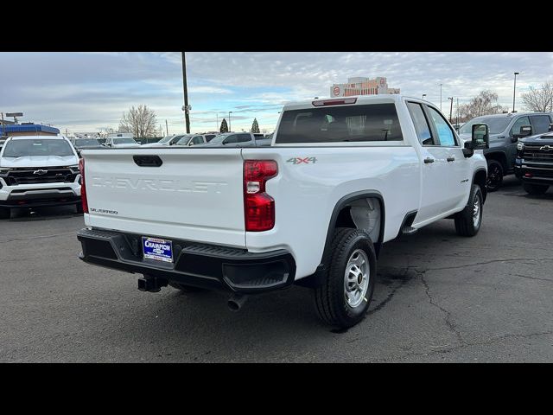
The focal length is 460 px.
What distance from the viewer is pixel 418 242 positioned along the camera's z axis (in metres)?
6.95

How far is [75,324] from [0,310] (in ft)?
3.30

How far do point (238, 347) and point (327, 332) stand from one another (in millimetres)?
750

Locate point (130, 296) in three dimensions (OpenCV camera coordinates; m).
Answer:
(-1.55, 0.95, 4.84)

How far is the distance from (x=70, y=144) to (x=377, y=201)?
936cm

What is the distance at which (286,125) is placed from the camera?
5652 mm

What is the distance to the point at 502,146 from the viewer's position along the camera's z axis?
463 inches

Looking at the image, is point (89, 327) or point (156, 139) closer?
point (89, 327)

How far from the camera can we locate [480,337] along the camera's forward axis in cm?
364

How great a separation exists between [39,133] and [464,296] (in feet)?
186

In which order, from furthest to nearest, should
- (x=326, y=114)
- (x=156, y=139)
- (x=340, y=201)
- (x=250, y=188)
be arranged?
(x=156, y=139), (x=326, y=114), (x=340, y=201), (x=250, y=188)

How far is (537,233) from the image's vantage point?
23.8 feet

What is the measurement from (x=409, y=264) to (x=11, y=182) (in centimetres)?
817

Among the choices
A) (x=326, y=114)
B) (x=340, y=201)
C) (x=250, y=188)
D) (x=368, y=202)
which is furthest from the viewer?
(x=326, y=114)

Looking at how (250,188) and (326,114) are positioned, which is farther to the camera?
(326,114)

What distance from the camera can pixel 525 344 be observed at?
3.50 metres

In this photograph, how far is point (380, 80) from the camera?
40.8 ft

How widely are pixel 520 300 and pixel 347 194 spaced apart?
217 centimetres

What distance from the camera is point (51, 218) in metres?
10.0

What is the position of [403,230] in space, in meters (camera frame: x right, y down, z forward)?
(1.35, 0.24, 4.88)

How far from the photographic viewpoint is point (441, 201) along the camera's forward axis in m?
5.80

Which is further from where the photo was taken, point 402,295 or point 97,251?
point 402,295

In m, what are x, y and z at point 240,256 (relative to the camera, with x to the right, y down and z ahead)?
(-0.24, 0.32, 3.00)
